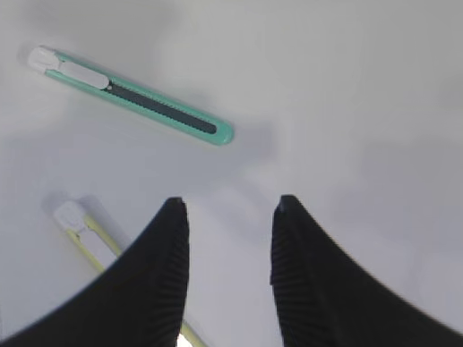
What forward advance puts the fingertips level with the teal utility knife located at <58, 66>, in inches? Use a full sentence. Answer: The teal utility knife located at <58, 66> lies ahead of the gripper tips, along the gripper axis, by 6.0 in.
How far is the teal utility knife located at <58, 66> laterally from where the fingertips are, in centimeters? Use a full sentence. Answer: I need to move sideways to line up with the teal utility knife located at <58, 66>, and the move is 9.8 cm left.
